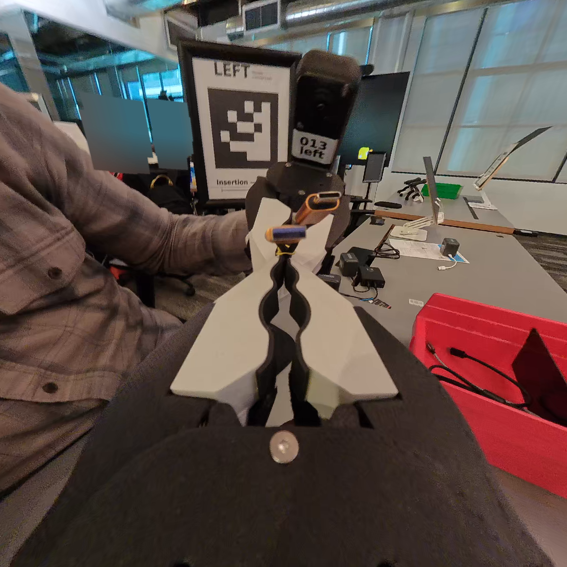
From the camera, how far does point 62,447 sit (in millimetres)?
260

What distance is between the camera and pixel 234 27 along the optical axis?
3832 millimetres

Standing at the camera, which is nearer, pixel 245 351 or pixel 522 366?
pixel 245 351

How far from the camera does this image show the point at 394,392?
2.53 inches

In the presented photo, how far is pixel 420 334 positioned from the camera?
391 millimetres

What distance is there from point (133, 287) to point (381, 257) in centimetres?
142.2

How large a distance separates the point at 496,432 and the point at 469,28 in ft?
16.983

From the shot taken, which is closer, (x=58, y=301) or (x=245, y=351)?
(x=245, y=351)

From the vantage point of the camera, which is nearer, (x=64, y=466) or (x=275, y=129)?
(x=64, y=466)

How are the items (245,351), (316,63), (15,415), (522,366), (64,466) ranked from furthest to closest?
(522,366)
(64,466)
(15,415)
(316,63)
(245,351)

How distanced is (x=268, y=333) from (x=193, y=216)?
16.51 inches

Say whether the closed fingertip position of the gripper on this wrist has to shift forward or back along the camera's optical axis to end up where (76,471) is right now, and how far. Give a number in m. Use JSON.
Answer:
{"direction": "back", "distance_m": 0.103}

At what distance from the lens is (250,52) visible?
482mm

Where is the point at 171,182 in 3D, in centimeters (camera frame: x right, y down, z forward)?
(-71.0, -64.1, 150.4)

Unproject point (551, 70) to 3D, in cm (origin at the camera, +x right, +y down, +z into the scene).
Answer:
(341.0, -271.2, 302.4)

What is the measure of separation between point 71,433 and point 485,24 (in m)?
5.402

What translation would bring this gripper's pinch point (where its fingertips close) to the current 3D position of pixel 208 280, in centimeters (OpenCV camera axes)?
(-67.2, -0.7, 197.5)

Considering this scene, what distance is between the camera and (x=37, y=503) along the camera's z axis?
230 millimetres

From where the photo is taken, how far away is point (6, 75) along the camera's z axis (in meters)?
3.374

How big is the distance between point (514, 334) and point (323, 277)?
0.395m

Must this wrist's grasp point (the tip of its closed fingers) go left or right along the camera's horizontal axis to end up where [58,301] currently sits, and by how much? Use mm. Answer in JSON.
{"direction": "left", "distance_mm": 262}

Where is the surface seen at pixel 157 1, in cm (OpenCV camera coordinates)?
(-169.1, -377.6, 318.7)

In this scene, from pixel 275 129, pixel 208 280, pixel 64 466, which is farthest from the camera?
pixel 208 280

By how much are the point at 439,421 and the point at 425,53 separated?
17.224 feet

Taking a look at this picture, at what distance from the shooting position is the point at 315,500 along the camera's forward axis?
43mm

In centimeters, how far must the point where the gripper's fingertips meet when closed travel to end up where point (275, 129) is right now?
53.2

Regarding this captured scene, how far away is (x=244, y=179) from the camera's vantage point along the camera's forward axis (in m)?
0.591
